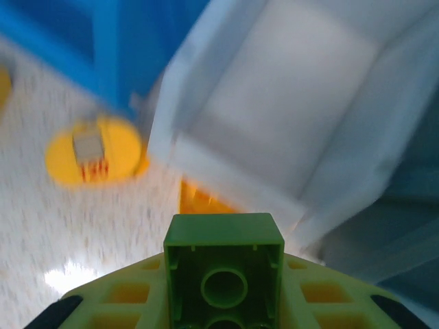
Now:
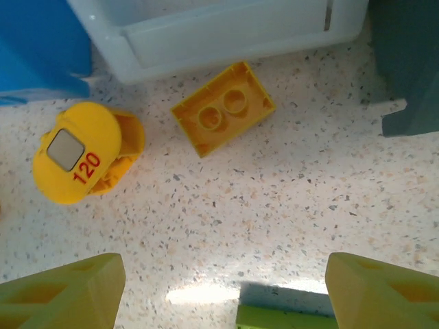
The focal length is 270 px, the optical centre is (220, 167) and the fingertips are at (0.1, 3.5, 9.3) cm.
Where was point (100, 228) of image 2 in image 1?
[61, 208]
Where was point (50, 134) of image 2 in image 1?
[85, 130]
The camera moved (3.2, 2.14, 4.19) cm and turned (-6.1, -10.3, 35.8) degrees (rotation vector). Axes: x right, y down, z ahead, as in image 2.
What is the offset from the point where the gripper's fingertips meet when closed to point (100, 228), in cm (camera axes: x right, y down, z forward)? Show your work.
Same point in image 1: (61, 208)
Lens distortion: small
Corrected for the turn = (61, 208) rotated by (6.1, 10.3, -35.8) degrees = (160, 242)
Shift in x = 160 - 100 = 60 px
Pixels from centre = 160 - 220 = -60 px
Depth = (focal length × move right - pixels from centre × move ahead) / shift = (270 × 3.2 - (-60) × 4.19) / 60 = (864 - (-251.4)) / 60 = 1115.4 / 60 = 18.6 cm
Right of the camera = (x - centre x) × depth / focal length = (100 - 220) × 18.6 / 270 = -8.3 cm
Down from the camera = (y - centre y) × depth / focal length = (228 - 167) × 18.6 / 270 = 4.2 cm
Offset = (right, down, depth) - fingertips = (-8.3, 4.2, 18.6) - (0.1, 3.5, 9.3) = (-8.4, 0.7, 9.3) cm
Between the fingers? no
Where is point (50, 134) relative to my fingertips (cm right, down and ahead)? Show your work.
Same point in image 1: (85, 130)
Lens distortion: small
Corrected for the turn = (85, 130) rotated by (6.1, 10.3, -35.8) degrees = (133, 173)
Shift in x = 133 - 50 = 83 px
Pixels from centre = 133 - 220 = -87 px
Depth = (focal length × move right - pixels from centre × move ahead) / shift = (270 × 3.2 - (-87) × 4.19) / 83 = (864 - (-364.53)) / 83 = 1228.53 / 83 = 14.8 cm
Right of the camera ≈ -9.5 cm
Down from the camera ≈ -1.8 cm
Offset = (right, down, depth) - fingertips = (-9.5, -1.8, 14.8) - (0.1, 3.5, 9.3) = (-9.6, -5.3, 5.5) cm
Between the fingers? no
